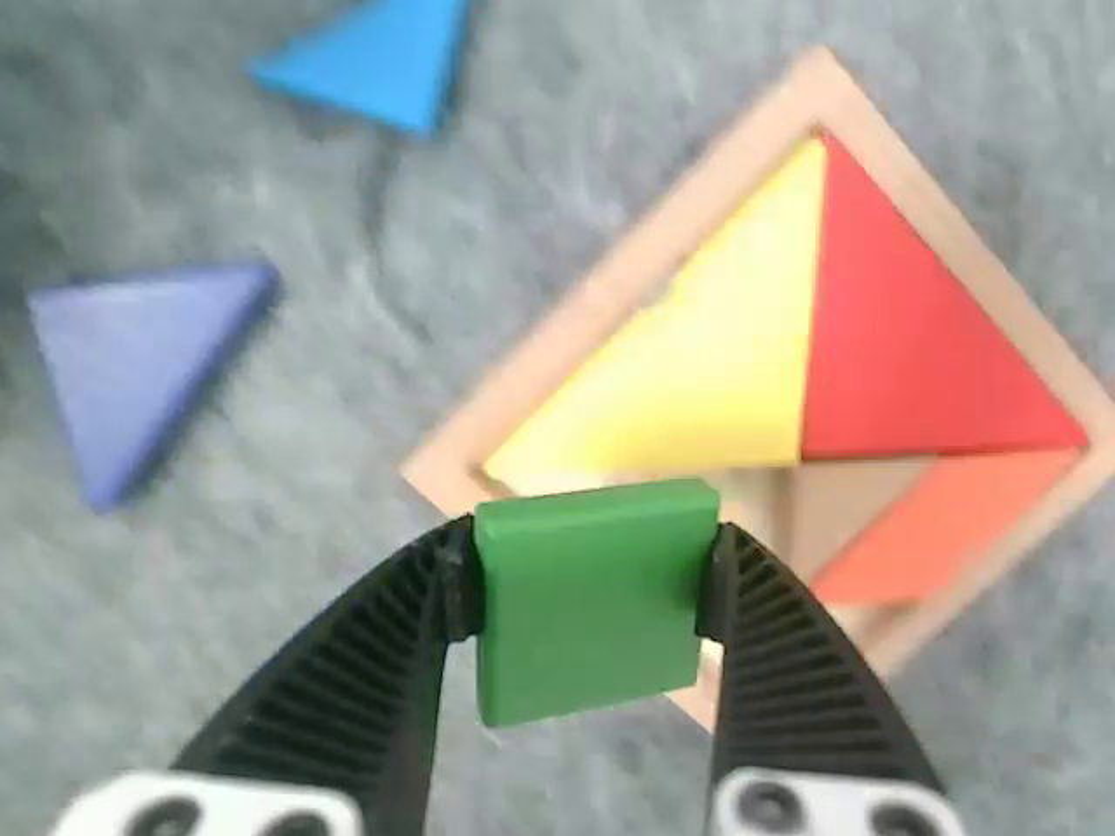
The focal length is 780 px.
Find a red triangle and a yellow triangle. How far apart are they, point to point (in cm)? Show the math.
Red triangle: at (915, 375), depth ≈ 17.0 cm
Yellow triangle: at (694, 387), depth ≈ 16.6 cm
Gap in the image plane ≈ 4.8 cm
Depth gap = 17.0 - 16.6 = 0.4 cm
Straight-line distance = √(gap in the image plane² + depth gap²) = √(4.8² + 0.4²) = 4.8 cm
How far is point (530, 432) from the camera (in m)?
0.17
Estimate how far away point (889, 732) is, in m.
0.09
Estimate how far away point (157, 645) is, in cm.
17.9
